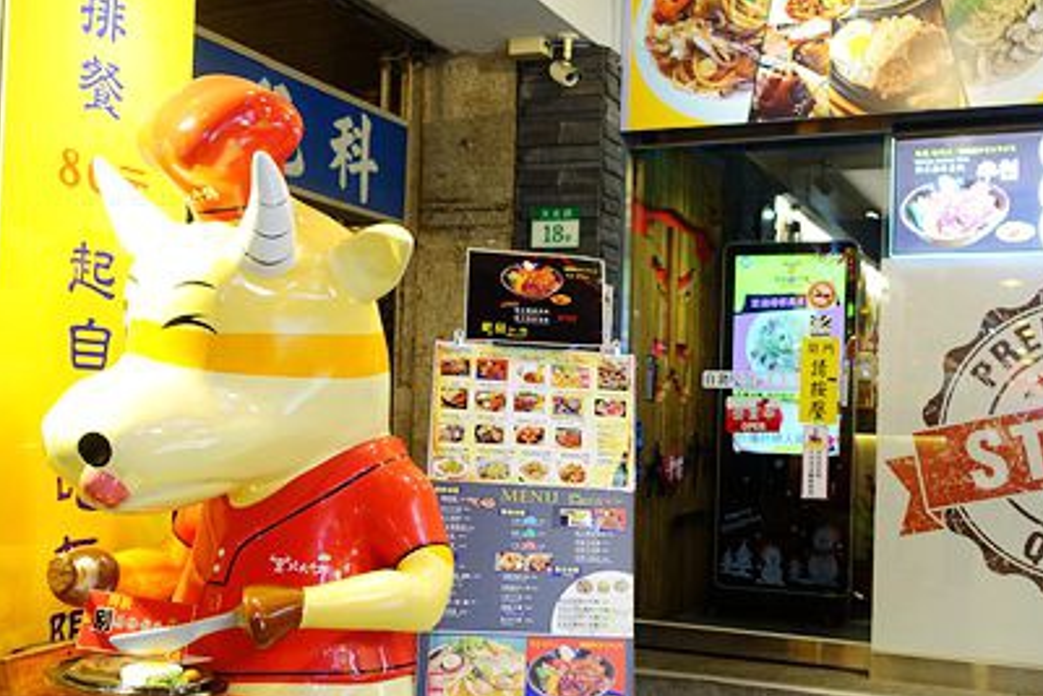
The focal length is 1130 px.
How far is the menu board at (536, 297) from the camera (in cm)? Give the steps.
Edges: (465, 295), (608, 302)
True size ~ 30.6 cm
Apparent size = sqrt((608 - 465)**2 + (302 - 295)**2) = 143 px
Distance from the camera = focal length * true size / apparent size = 1130 * 30.6 / 143 = 241.8 cm
